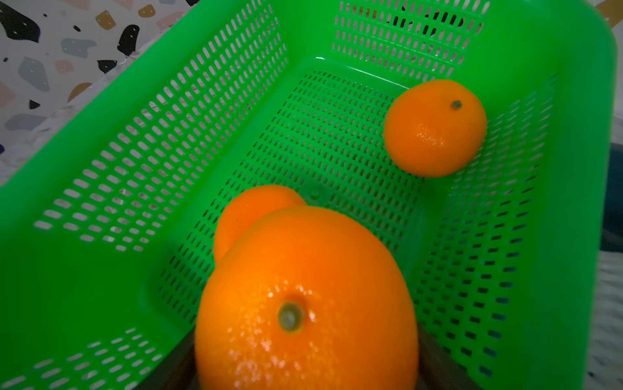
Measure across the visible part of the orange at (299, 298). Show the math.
Physical span: about 6.5 cm
Opposite edges: (201, 298), (409, 298)
Span in pixels = 409 - 201 = 208 px
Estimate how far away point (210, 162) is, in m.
0.214
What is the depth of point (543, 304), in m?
0.089
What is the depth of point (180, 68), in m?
0.162
